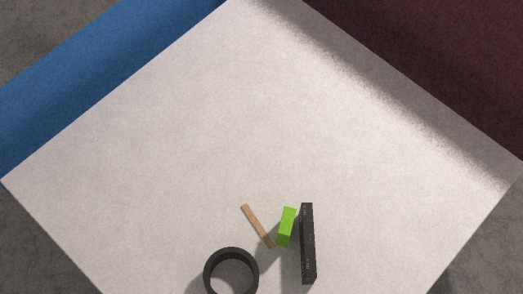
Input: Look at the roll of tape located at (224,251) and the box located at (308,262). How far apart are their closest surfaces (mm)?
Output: 75
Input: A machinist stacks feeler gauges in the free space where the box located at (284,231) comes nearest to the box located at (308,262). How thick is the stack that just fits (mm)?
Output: 10
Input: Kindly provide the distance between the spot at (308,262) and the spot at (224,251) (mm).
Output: 143
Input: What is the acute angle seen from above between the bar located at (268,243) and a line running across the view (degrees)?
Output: 57
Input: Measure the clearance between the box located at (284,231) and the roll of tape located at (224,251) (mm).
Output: 53
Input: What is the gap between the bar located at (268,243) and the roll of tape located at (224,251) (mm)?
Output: 38
